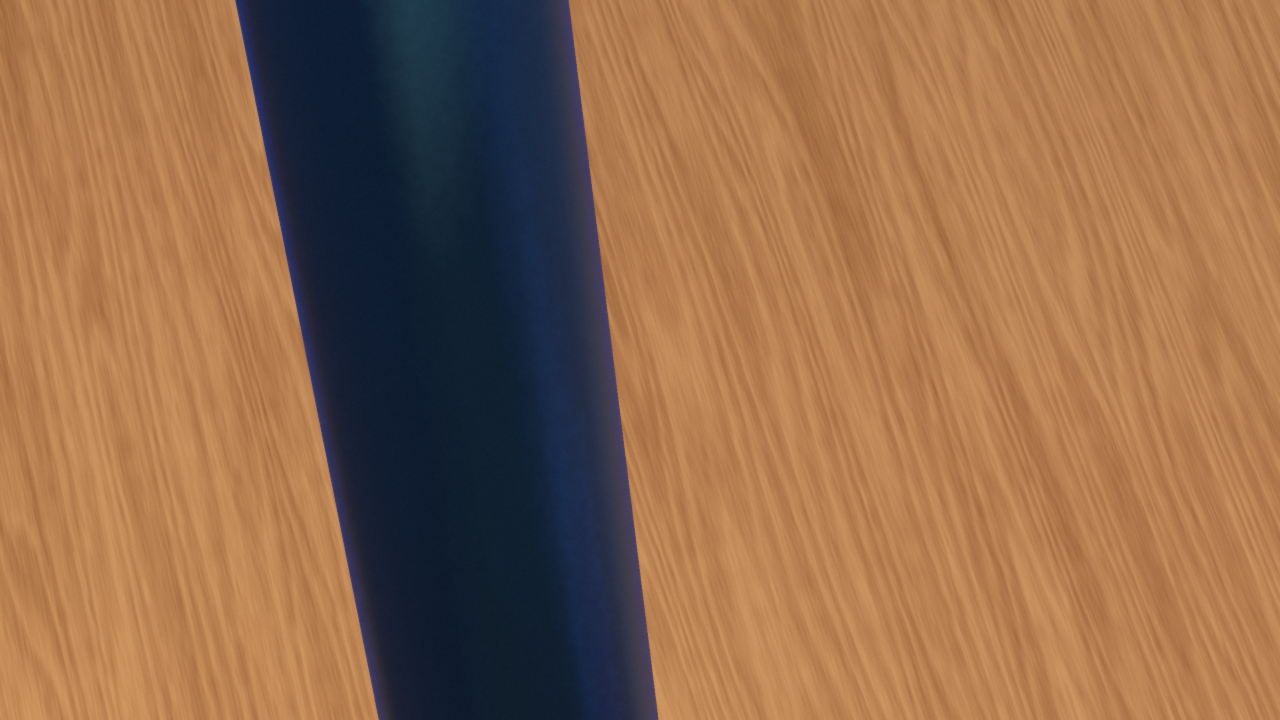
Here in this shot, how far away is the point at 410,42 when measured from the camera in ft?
2.15

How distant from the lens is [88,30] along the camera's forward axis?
53.95 inches

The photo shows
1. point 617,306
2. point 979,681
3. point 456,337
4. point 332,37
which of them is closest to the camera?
point 332,37

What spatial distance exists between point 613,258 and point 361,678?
0.483ft

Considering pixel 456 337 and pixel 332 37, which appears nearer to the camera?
pixel 332 37

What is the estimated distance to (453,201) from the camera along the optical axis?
682mm

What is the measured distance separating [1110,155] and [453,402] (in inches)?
23.90

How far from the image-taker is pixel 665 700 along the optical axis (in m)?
1.21

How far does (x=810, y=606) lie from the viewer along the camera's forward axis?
4.016 ft

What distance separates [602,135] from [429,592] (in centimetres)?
58.2

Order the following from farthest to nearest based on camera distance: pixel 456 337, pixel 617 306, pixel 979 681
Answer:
pixel 617 306 → pixel 979 681 → pixel 456 337

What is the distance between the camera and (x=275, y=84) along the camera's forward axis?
0.67 meters

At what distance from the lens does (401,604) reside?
29.86 inches

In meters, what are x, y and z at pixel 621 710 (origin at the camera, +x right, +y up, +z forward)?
(-0.003, -0.059, 0.788)

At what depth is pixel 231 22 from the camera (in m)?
1.36

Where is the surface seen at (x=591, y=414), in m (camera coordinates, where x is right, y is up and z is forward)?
(-0.008, -0.009, 0.734)

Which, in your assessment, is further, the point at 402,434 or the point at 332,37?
the point at 402,434

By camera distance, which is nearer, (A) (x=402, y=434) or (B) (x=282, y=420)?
(A) (x=402, y=434)

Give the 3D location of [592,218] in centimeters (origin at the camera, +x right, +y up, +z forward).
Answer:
(-0.7, 2.2, 71.2)

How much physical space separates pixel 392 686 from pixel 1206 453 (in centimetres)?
49.4

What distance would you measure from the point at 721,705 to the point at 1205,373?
0.16 m

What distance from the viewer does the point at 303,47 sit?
2.173ft

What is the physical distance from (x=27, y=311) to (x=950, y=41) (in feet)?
0.89
